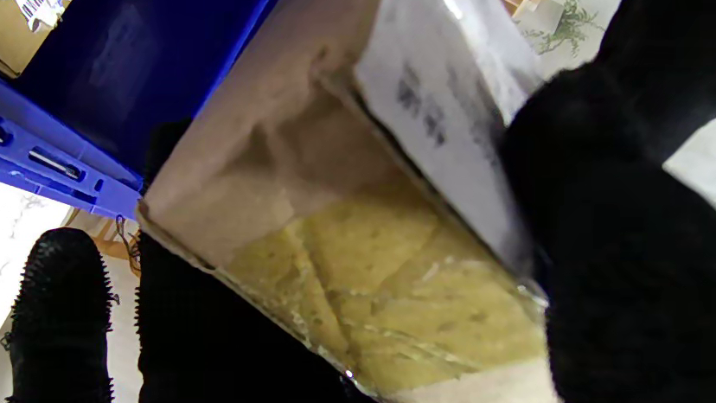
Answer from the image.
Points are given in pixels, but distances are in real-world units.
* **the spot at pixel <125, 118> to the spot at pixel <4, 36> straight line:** 7 cm
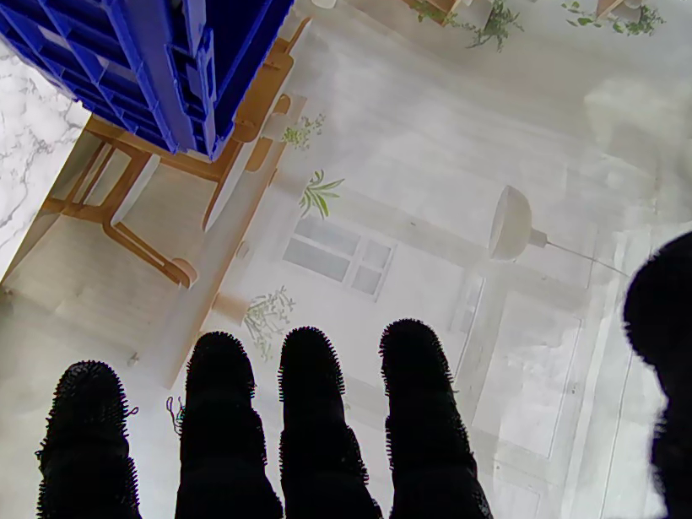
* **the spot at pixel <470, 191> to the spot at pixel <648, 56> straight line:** 57 cm
